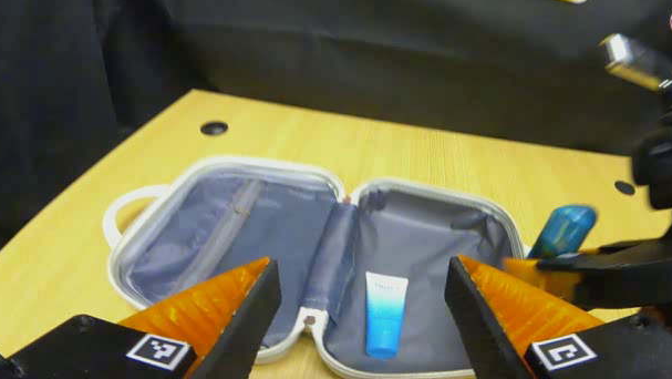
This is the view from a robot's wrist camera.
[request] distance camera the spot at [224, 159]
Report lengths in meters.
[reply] 0.436 m.
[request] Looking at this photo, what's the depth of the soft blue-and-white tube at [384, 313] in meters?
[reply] 0.352 m.
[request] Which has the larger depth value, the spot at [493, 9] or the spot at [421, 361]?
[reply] The spot at [493, 9].
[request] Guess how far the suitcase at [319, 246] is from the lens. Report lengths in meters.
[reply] 0.369 m.
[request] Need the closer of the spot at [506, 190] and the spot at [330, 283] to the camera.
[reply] The spot at [330, 283].
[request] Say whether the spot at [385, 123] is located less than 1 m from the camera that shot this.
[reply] Yes.
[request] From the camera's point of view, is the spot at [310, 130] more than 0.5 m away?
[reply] Yes.
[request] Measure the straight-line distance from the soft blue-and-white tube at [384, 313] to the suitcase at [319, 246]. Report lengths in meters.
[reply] 0.106 m.
